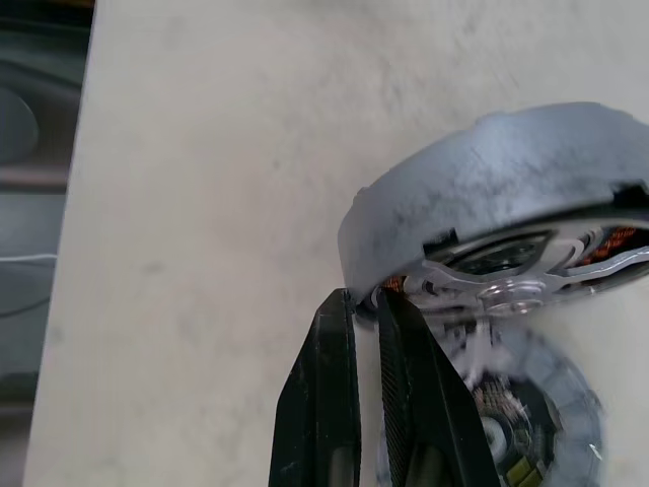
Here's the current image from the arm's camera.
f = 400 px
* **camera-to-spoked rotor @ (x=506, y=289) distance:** 12 centimetres.
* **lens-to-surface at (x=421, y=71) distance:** 22 centimetres.
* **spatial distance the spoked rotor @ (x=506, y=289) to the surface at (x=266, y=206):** 12 centimetres.
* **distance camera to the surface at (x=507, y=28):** 23 centimetres.
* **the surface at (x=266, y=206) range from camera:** 20 centimetres.
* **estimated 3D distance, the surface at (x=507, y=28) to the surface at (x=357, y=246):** 22 centimetres.
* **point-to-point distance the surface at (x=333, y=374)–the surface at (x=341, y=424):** 1 centimetre.
